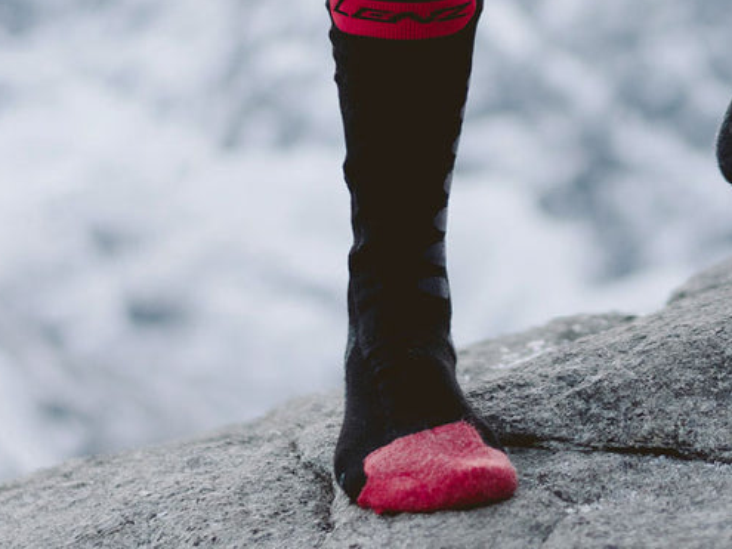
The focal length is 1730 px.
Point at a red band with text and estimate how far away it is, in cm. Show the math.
Pixel: (401, 17)
Edge pixels: (330, 17), (475, 17)
Apparent span = 475 - 330 = 145 px
True span: about 9.8 cm
Depth = focal length * true span / apparent span = 1730 * 9.8 / 145 = 116.9 cm
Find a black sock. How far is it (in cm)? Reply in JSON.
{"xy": [397, 135], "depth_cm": 119.1}
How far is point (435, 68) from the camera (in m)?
1.181
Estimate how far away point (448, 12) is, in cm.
116.6
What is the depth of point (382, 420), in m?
1.195
